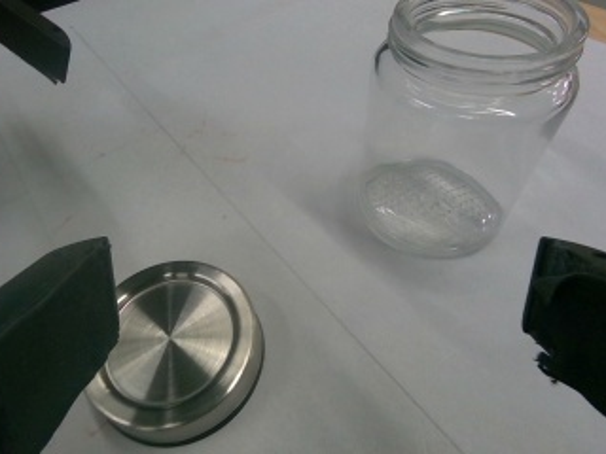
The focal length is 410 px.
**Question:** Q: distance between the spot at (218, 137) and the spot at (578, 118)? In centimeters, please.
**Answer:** 22.6 centimeters.

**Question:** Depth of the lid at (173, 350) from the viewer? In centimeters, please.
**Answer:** 15.9 centimeters.

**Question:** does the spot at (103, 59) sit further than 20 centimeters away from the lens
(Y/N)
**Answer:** Y.

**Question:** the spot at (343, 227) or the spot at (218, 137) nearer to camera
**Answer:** The spot at (343, 227).

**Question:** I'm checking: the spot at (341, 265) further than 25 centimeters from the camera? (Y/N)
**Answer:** N.

